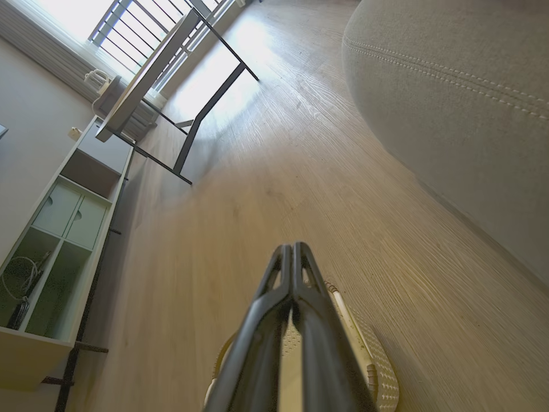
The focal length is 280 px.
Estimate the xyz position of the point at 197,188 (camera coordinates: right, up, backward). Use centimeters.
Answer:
(-38.6, 8.8, -144.4)

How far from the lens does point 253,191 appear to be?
1.055 metres

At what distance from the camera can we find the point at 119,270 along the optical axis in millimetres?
1661

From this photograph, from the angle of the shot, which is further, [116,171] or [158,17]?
[158,17]

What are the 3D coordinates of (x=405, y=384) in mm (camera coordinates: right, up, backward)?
(208, -282, -431)

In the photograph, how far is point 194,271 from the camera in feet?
3.528

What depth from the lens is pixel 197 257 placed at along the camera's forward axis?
1.109 metres

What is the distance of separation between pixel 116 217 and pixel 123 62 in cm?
199.0

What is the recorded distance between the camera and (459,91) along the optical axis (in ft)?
0.695

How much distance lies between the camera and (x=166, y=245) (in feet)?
4.477

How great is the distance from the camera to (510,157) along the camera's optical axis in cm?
18.6

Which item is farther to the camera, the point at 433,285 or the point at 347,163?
the point at 347,163

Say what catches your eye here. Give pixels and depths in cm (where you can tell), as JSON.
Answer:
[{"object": "black-legged table", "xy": [164, 75]}, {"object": "basket", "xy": [376, 366], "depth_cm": 34.4}]

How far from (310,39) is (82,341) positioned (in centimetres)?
196.5

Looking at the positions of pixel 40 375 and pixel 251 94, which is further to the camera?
pixel 251 94

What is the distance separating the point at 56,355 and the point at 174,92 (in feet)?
9.324

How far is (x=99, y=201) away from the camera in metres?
1.752

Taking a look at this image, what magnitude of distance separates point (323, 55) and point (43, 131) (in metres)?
2.367
